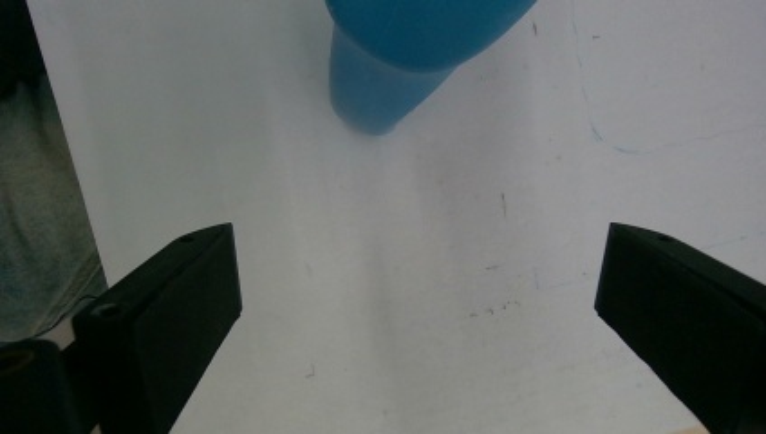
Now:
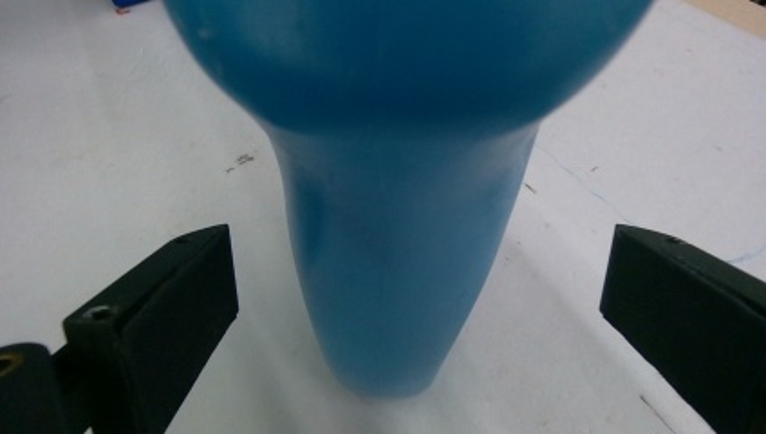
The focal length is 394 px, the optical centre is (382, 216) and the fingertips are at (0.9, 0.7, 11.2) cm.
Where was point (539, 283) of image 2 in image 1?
[492, 104]
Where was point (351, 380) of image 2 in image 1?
[341, 115]
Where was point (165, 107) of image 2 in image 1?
out of view
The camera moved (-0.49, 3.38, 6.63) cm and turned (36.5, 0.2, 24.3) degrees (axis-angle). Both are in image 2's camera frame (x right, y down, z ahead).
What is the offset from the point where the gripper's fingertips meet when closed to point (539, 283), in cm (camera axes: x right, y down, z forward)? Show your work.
Same point in image 1: (492, 104)
Lens distortion: small
Without the rotation = (492, 104) rotated by (-36.5, -0.2, -24.3) degrees = (488, 320)
Disparity in x = 488 - 539 = -51 px
Pixels from centre = 488 - 382 = 106 px
Depth = (focal length * move right - pixels from centre * move ahead) / disparity = (394 * (-0.49) - 106 * 6.63) / (-51) = (-193.06 - 702.78) / (-51) = -895.84 / (-51) = 17.6 cm
Right of the camera = (x - centre x) * depth / focal length = (539 - 382) * 17.6 / 394 = 7.0 cm
Down from the camera = (y - centre y) * depth / focal length = (283 - 216) * 17.6 / 394 = 3.0 cm
Offset = (right, down, depth) - fingertips = (7.0, 3.0, 17.6) - (0.9, 0.7, 11.2) = (6.1, 2.3, 6.4) cm
Between the fingers? no
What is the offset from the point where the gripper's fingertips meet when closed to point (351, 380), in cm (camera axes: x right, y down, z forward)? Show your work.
Same point in image 1: (341, 115)
Lens distortion: small, but there's too little parallax to triangulate reliably
Depth ~ 14.1 cm
Right of the camera = (x - centre x) * depth / focal length = (351 - 382) * 14.1 / 394 = -1.1 cm
Down from the camera = (y - centre y) * depth / focal length = (380 - 216) * 14.1 / 394 = 5.9 cm
Offset = (right, down, depth) - fingertips = (-1.1, 5.9, 14.1) - (0.9, 0.7, 11.2) = (-2.0, 5.2, 2.9) cm
Between the fingers? no
